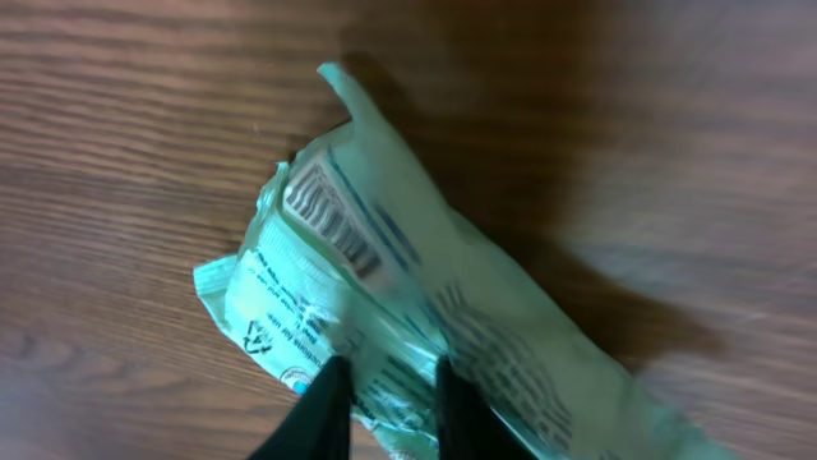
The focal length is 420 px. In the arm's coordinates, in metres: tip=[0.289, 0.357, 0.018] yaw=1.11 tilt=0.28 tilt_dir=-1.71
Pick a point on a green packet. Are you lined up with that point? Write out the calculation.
Green packet: pixel (364, 279)
Where the gripper would land: (403, 380)
Error right in the image ≈ -0.008 m
Error up in the image ≈ 0.026 m
Image right, in the arm's axes = (cos(yaw), sin(yaw)) = (cos(1.11), sin(1.11)) = (0.445, 0.896)
Image up, in the arm's axes = (-sin(yaw), cos(yaw)) = (-0.896, 0.445)
Move = error right * image right + error up * image up = -0.008 * (0.445, 0.896) + 0.026 * (-0.896, 0.445) = (-0.027, 0.004) m
Goal = tip + move = (0.289, 0.357) + (-0.027, 0.004) = (0.262, 0.361) m
Distance to move = sqrt((-0.027)^2 + 0.004^2) = 0.027 m
Lined up (within 0.02 m)? 0.027 >= 0.02, so no
